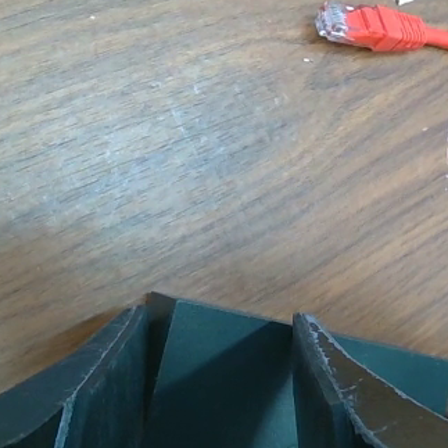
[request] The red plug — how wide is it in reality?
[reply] 1.4 cm
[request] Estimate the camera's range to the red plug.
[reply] 18.4 cm
